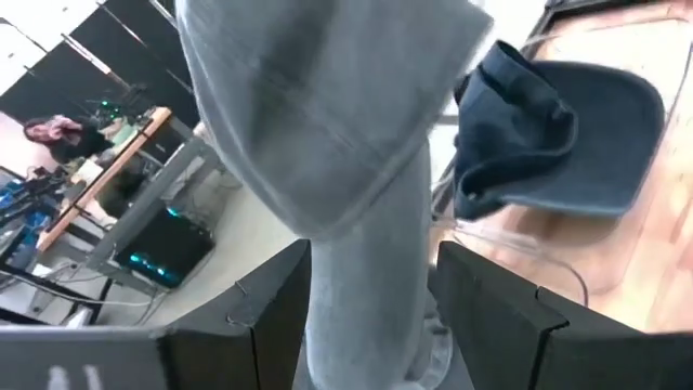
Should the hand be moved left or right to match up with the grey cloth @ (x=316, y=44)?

left

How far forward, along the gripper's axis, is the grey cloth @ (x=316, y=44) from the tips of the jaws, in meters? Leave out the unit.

0.03

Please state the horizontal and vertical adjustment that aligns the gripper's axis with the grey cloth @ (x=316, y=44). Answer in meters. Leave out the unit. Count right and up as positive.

-0.02, 0.06

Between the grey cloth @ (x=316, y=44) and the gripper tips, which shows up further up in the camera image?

the grey cloth @ (x=316, y=44)

